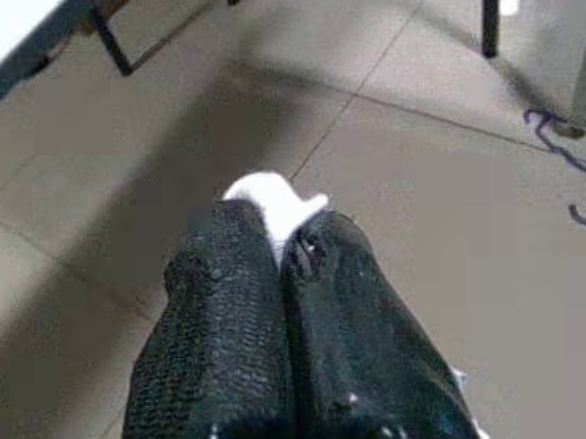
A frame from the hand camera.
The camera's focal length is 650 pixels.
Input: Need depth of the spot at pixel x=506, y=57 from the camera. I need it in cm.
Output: 116.0 centimeters
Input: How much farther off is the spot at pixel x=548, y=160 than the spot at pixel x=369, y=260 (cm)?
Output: 94.8 centimeters
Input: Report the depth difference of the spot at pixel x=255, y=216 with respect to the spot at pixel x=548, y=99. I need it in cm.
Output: -100.5 centimeters
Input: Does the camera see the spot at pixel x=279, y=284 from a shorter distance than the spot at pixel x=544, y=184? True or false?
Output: True
